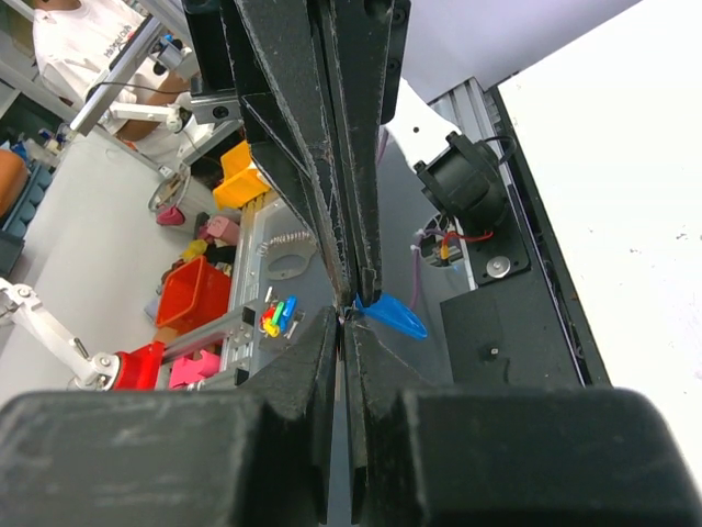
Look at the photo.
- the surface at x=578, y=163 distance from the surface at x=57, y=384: 214.8 cm.
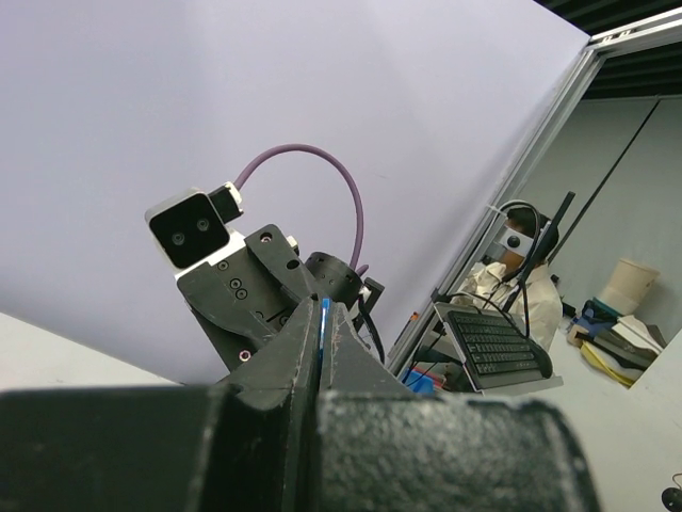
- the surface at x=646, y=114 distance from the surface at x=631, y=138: 22.6 cm.
